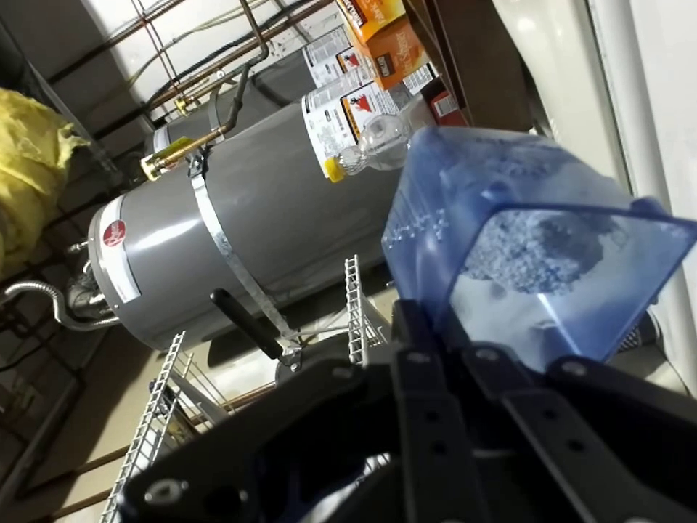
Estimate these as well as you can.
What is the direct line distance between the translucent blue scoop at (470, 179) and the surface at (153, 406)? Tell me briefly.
Looks like 89.4 cm.
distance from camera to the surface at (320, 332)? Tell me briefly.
Approximately 129.4 cm.
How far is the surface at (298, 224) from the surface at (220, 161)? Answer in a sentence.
It's about 26.5 cm.
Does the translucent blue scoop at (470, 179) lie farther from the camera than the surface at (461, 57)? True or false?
False
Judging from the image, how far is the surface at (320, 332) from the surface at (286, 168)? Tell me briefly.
About 40.1 cm apart.
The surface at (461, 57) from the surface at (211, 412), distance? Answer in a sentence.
They're about 79.3 cm apart.
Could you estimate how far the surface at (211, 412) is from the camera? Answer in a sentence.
The camera is 100.0 cm from the surface at (211, 412).
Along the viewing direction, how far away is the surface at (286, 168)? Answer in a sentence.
The depth is 123.8 cm.
